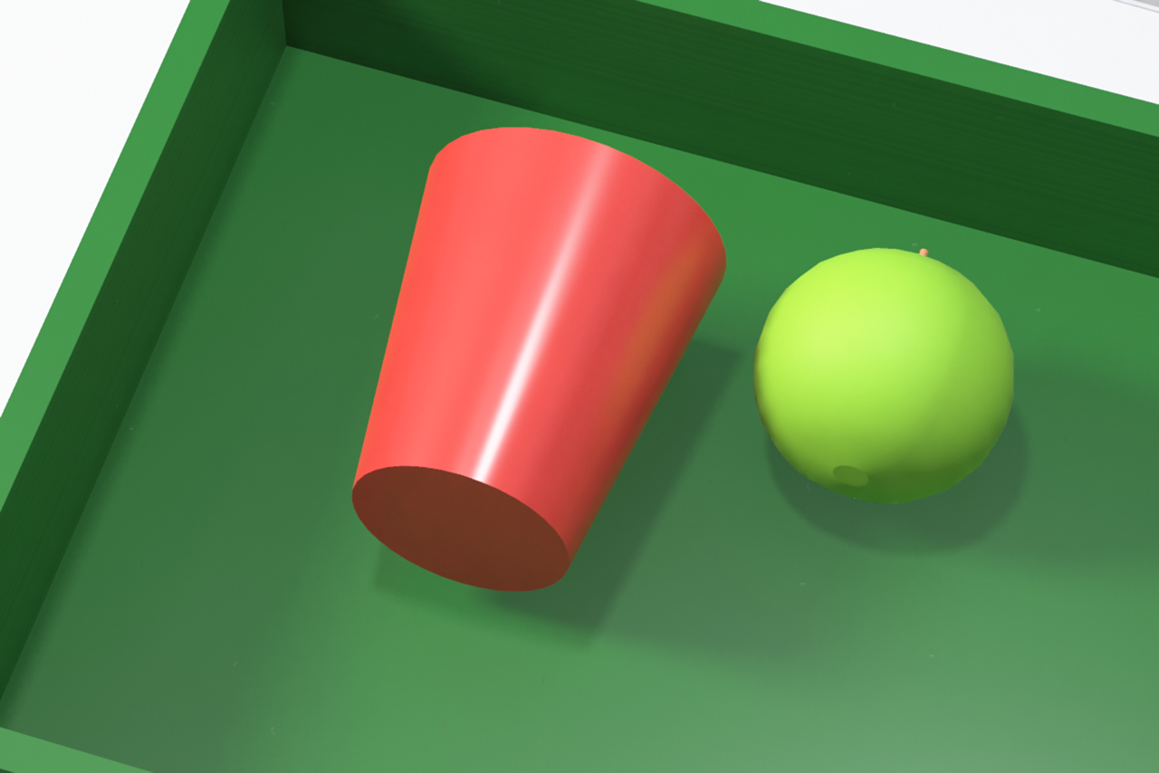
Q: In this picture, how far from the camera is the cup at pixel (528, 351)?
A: 1.12 m.
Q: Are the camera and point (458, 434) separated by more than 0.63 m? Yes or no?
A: Yes.
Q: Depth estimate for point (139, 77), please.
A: 1.27 m.
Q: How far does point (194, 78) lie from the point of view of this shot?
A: 1.18 m.
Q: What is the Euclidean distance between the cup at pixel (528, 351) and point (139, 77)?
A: 0.21 m.
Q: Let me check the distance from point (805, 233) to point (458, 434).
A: 0.17 m.
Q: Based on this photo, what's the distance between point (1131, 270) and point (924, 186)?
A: 0.07 m.
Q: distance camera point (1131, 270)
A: 1.23 m.
